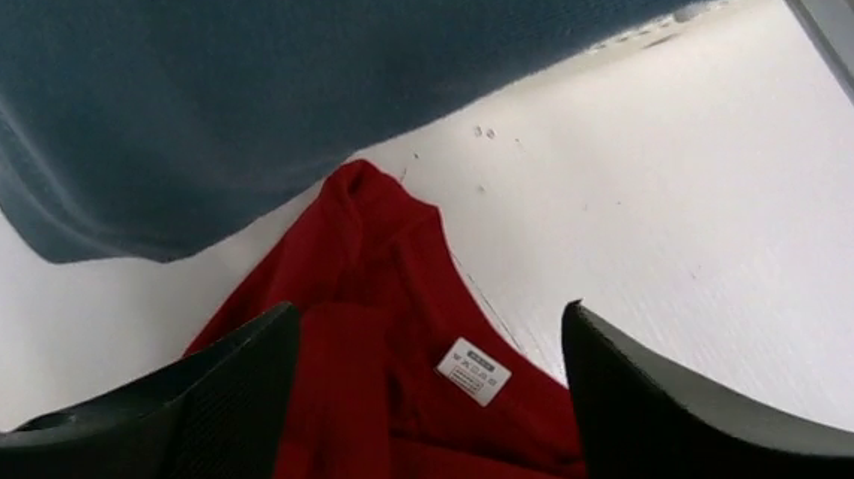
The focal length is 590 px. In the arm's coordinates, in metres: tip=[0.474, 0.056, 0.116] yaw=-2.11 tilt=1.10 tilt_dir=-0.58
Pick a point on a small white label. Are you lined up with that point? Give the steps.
Small white label: at (475, 370)
Spot straight below the gripper: (410, 333)
Gap right in the picture ~ 0.026 m
Gap up in the picture ~ -0.016 m
Picture right, in the arm's axes = (cos(yaw), sin(yaw)) = (cos(-2.11), sin(-2.11)) = (-0.513, -0.858)
Picture up, in the arm's axes = (-sin(yaw), cos(yaw)) = (0.858, -0.513)
Move = gap right * picture right + gap up * picture up = 0.026 * (-0.513, -0.858) + (-0.016) * (0.858, -0.513) = (-0.027, -0.014) m
Target = tip + move = (0.474, 0.056) + (-0.027, -0.014) = (0.447, 0.042) m
Length of the move = sqrt((-0.027)**2 + (-0.014)**2) = 0.030 m
Lined up (within 0.02 m)? 0.030 >= 0.02, so no
